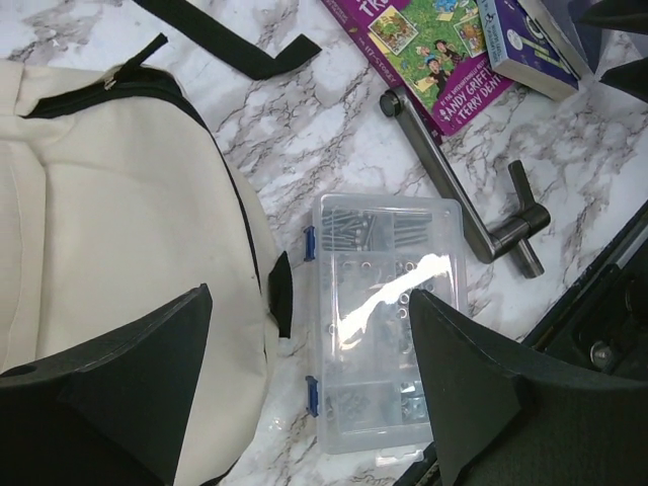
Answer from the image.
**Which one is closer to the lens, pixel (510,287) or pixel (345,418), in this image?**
Pixel (345,418) is closer to the camera.

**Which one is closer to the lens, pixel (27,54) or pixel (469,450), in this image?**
Pixel (469,450) is closer to the camera.

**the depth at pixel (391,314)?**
Somewhere near 33.2 centimeters.

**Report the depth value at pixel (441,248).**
34.9 centimeters, roughly.

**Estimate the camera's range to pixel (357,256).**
Somewhere near 32.4 centimeters.

